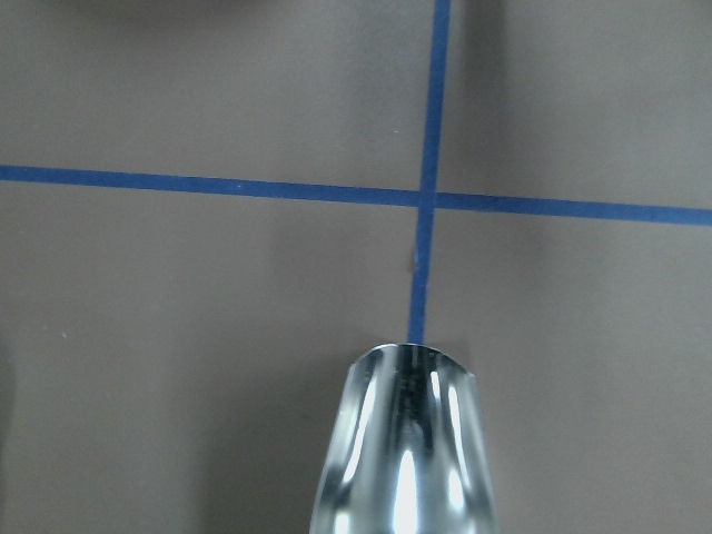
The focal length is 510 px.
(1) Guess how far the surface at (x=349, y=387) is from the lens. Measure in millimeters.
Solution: Approx. 303 millimeters.
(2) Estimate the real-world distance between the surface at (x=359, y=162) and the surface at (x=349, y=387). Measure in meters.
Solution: Approx. 0.138 meters.
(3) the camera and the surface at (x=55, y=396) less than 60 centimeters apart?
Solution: Yes.
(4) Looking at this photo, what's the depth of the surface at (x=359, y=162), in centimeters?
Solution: Approx. 32.3 centimeters.
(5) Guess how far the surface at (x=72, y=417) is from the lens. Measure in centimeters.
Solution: Approx. 32.1 centimeters.
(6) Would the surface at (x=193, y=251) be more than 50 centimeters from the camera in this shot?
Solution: No.
